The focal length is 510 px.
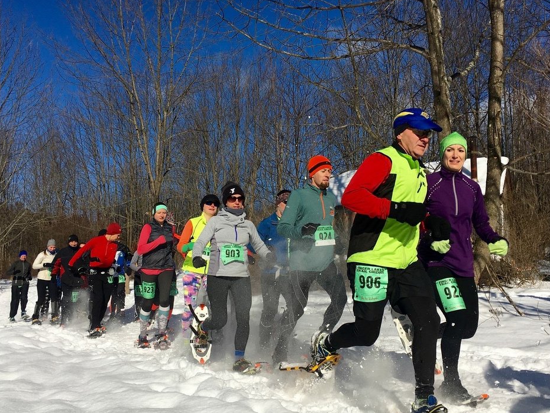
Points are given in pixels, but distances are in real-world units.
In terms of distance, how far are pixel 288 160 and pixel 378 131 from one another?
1173cm

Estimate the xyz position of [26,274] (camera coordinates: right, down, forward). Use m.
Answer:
(-5.32, 1.47, 11.05)

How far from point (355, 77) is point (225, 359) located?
6548mm

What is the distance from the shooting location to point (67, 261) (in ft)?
33.0

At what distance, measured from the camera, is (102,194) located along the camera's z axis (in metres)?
32.3

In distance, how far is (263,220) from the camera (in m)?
6.84

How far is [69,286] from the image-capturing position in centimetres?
980

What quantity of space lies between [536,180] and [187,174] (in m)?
16.8

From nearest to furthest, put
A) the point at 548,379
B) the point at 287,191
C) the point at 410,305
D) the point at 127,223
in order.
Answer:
the point at 410,305 < the point at 548,379 < the point at 287,191 < the point at 127,223

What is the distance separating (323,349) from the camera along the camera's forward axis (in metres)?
3.86

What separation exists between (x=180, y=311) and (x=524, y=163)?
63.9ft

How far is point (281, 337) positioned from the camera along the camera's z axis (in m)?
4.92

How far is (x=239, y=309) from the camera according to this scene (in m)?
5.09

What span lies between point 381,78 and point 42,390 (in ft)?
39.3

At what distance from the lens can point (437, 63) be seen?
7.88m

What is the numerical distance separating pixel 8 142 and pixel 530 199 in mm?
21522

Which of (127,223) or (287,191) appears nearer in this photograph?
(287,191)

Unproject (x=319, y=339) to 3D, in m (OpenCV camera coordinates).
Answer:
(0.35, 1.04, 3.96)

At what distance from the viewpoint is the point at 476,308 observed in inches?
143

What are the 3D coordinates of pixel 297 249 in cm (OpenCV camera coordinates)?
(21, 41, 484)

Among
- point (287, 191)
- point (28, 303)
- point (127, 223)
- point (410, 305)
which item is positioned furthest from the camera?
point (127, 223)

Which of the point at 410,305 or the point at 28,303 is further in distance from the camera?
the point at 28,303
